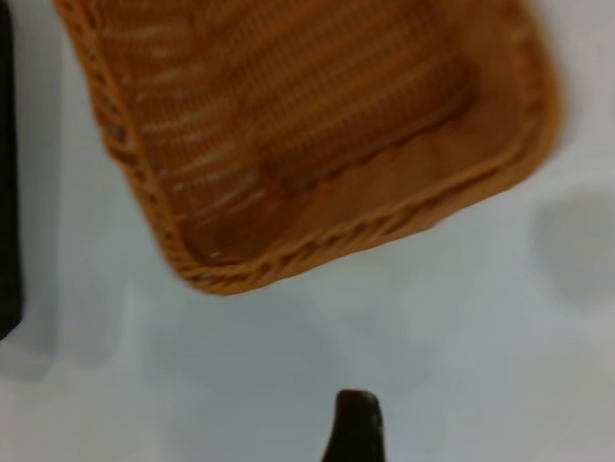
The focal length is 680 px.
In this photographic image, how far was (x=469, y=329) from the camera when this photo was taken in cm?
38.0

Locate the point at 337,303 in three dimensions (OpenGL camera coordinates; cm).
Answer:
(1.8, -4.3, -40.7)

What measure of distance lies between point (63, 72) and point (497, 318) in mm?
317

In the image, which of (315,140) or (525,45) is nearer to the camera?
(525,45)

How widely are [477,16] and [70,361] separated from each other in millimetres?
361

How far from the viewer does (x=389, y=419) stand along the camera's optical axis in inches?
15.93

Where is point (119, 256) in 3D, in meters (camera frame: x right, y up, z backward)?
(-0.127, -0.017, -0.460)

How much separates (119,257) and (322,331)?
15.0 cm

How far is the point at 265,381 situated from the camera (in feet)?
1.419

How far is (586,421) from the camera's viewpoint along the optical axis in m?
0.364

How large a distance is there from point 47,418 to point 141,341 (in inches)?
4.41

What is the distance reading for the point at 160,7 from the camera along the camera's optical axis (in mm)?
382

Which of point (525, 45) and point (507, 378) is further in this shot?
point (507, 378)

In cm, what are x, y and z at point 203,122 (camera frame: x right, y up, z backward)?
(-5.8, 6.0, -38.1)

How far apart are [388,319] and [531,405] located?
8.9cm

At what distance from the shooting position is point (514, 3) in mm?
270

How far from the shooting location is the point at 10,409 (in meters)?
0.520

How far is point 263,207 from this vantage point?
38.8 centimetres

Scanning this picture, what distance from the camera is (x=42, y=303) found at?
0.492 m

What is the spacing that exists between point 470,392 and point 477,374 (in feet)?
0.038

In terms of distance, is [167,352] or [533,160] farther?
[167,352]
